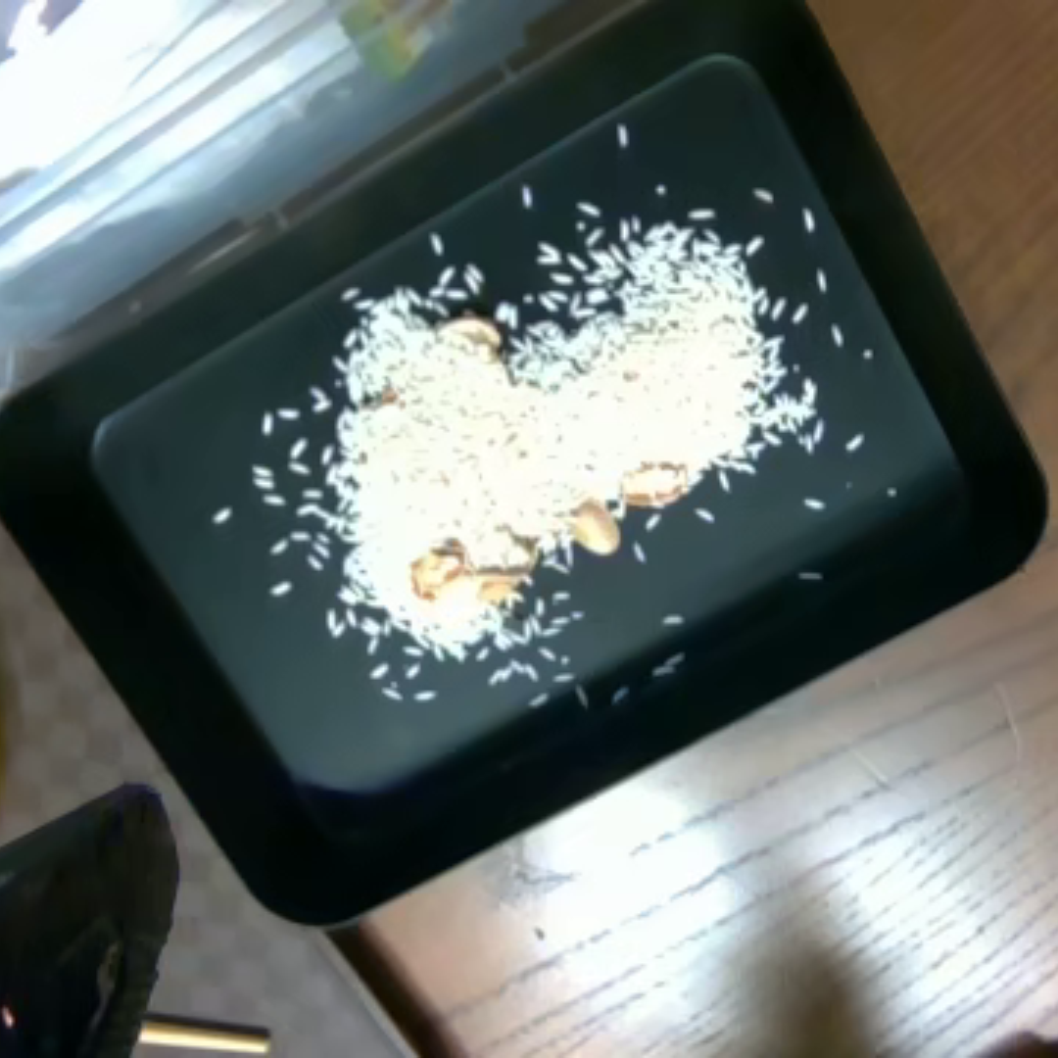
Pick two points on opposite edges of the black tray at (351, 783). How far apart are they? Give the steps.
Physical size: about 27.5 cm
Edges: (107, 667), (922, 240)
Size in the image = sqrt((922 - 107)^2 + (667 - 240)^2) = 920 px
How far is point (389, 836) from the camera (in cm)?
33.0
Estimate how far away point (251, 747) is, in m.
0.324
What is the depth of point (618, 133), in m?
0.291
